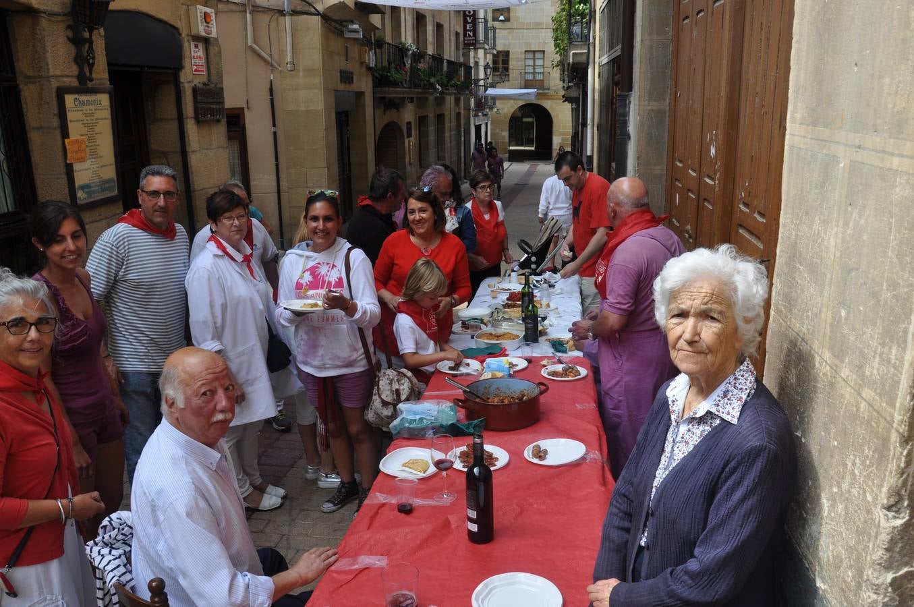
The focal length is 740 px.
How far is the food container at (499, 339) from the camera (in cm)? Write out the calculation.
Opposite edges: (474, 335), (522, 341)
Physical size ≈ 32.9 cm
Size in the image = sqrt((522 - 474)^2 + (341 - 335)^2) = 48 px
Distance from the camera = focal length * physical size / size in the image = 740 * 32.9 / 48 = 507.2 cm
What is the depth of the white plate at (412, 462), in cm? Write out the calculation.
Opposite edges: (379, 466), (437, 470)
Physical size ≈ 26.4 cm
Size in the image = sqrt((437 - 379)^2 + (470 - 466)^2) = 58 px
Distance from the camera = focal length * physical size / size in the image = 740 * 26.4 / 58 = 336.8 cm
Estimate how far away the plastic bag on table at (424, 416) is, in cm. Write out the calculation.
Opposite edges: (390, 424), (457, 421)
Physical size ≈ 33.4 cm
Size in the image = sqrt((457 - 390)^2 + (424 - 421)^2) = 67 px
Distance from the camera = focal length * physical size / size in the image = 740 * 33.4 / 67 = 368.9 cm
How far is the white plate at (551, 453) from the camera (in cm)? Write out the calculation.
Opposite edges: (523, 452), (586, 452)
Physical size ≈ 28.8 cm
Size in the image = 586 - 523 = 63 px
Distance from the camera = focal length * physical size / size in the image = 740 * 28.8 / 63 = 338.3 cm
